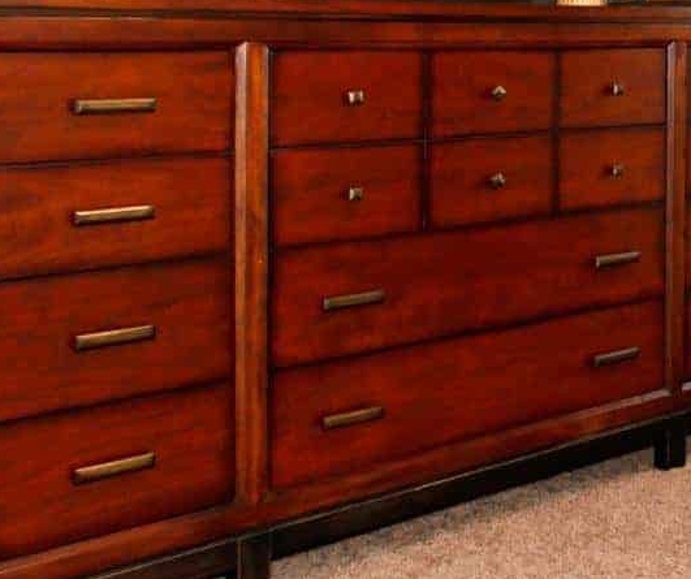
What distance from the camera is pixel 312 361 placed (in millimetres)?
2389

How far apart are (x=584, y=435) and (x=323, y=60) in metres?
1.02

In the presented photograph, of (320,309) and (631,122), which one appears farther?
(631,122)

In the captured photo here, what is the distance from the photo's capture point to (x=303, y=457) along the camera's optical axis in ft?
7.88

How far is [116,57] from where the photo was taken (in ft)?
6.82

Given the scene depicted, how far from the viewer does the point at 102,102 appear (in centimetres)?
206

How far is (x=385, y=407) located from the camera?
8.23 feet

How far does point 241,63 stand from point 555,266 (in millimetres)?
857

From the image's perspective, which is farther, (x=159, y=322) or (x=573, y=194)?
(x=573, y=194)

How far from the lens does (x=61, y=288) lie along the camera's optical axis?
2.06 m

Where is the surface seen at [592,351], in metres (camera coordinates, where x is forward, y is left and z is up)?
(2.86, -0.51, -0.13)

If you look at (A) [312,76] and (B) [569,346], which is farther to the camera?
(B) [569,346]

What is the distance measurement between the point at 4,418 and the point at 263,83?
2.19 feet

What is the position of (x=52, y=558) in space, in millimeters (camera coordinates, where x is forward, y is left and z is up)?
(2097, 440, -405)

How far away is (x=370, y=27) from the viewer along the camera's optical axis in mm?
2378

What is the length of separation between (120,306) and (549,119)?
3.31 feet

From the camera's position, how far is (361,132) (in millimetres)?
2398

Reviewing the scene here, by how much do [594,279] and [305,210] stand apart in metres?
0.78

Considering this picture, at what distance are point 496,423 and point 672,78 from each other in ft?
2.78

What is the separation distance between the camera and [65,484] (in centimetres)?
211

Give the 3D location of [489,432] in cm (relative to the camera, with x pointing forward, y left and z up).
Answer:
(269, -28, -28)
